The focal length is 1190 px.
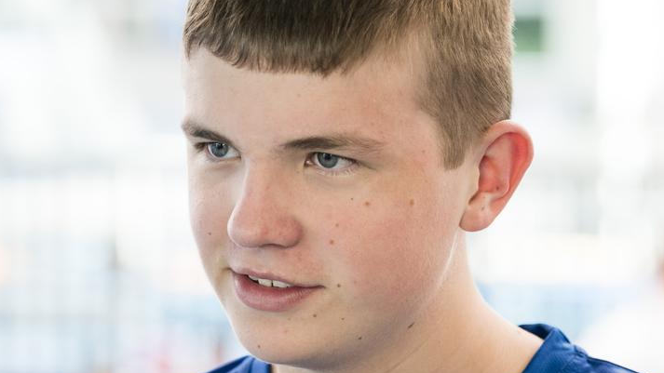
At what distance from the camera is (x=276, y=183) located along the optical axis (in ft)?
2.99

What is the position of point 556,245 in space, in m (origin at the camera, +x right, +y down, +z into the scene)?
(0.92, 0.24, 4.89)

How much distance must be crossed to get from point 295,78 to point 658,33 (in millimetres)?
6784

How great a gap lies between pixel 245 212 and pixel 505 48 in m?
0.29

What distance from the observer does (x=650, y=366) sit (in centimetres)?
313

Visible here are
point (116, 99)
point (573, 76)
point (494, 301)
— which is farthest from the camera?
point (116, 99)

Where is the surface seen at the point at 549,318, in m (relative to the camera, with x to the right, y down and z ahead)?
(0.86, 0.52, 4.71)

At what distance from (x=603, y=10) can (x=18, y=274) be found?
396 centimetres

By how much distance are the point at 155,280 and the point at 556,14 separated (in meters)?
3.63

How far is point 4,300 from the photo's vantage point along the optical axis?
518cm

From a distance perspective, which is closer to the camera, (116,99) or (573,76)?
(573,76)

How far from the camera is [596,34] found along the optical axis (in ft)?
23.8

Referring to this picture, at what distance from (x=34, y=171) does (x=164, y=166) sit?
63cm

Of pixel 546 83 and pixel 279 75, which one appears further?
pixel 546 83

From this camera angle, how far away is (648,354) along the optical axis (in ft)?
10.3

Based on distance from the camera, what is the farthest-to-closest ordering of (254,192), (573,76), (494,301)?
(573,76) > (494,301) > (254,192)

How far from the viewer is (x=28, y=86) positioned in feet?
26.3

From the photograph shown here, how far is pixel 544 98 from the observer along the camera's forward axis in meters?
7.79

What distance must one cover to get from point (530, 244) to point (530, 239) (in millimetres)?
33

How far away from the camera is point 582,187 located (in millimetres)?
4882

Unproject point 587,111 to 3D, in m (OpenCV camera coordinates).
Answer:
(1.57, -0.46, 7.34)

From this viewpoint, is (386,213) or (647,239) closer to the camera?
(386,213)

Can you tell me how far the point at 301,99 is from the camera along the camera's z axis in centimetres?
90
